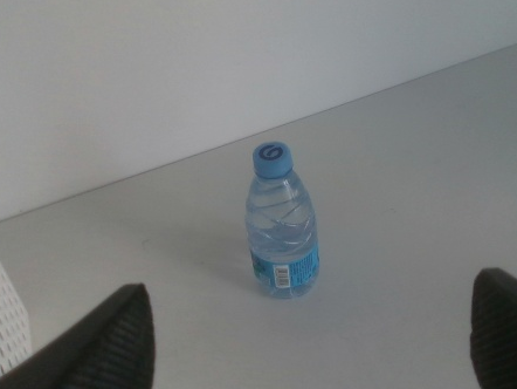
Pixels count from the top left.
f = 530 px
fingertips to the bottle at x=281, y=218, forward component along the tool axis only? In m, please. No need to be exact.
Roughly 0.31 metres.
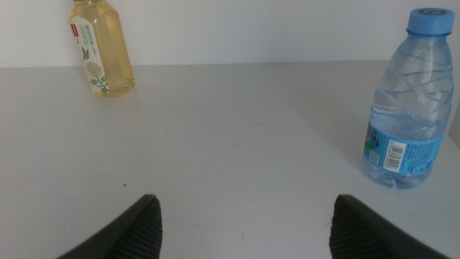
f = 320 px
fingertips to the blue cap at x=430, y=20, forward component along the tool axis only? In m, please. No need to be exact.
Roughly 0.16 metres.
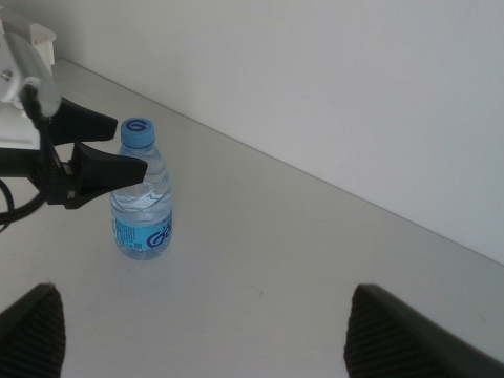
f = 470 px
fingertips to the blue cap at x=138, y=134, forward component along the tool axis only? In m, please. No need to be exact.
Roughly 0.33 metres.
